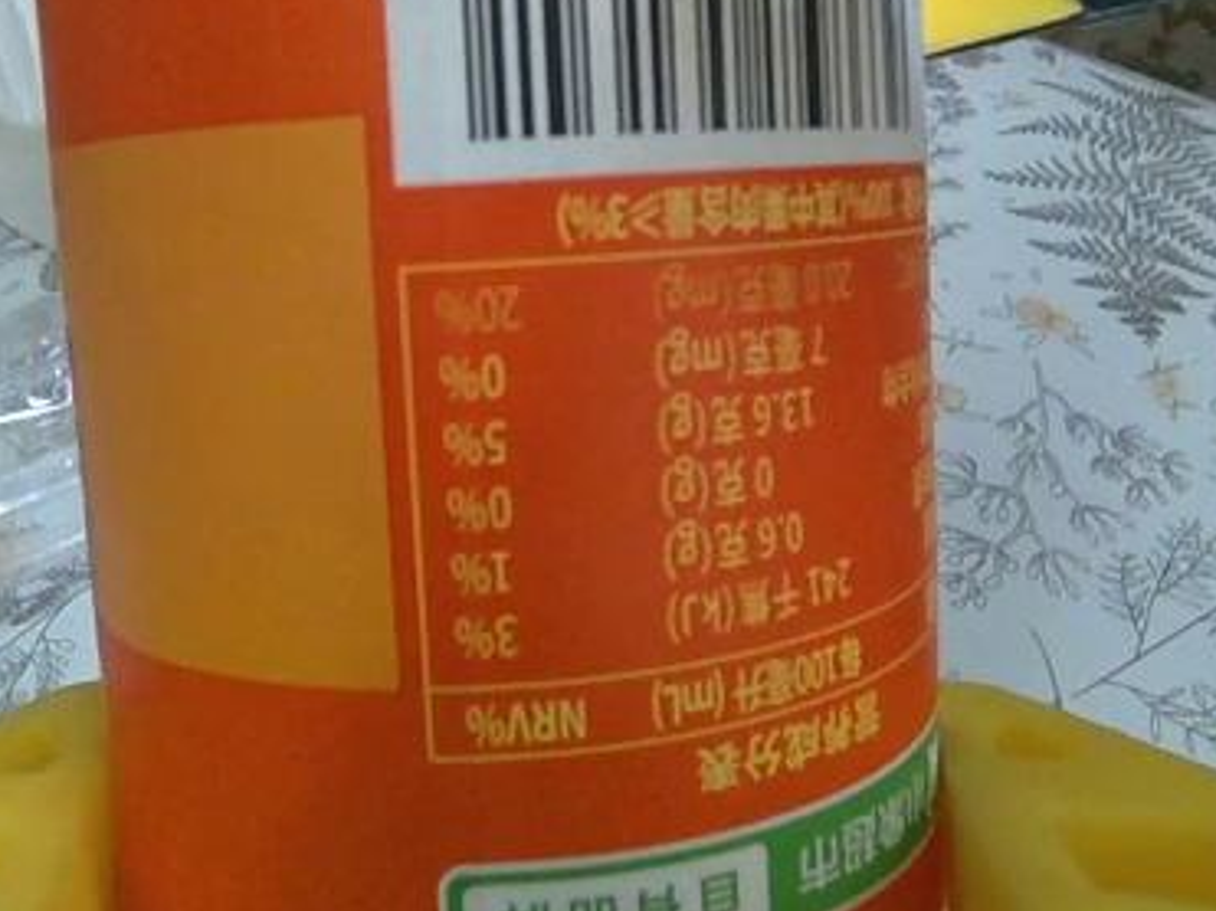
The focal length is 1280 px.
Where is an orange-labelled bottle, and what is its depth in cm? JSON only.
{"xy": [431, 329], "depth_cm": 5.9}
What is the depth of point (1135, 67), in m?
0.60
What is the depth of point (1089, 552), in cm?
35.1
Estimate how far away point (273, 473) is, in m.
0.06
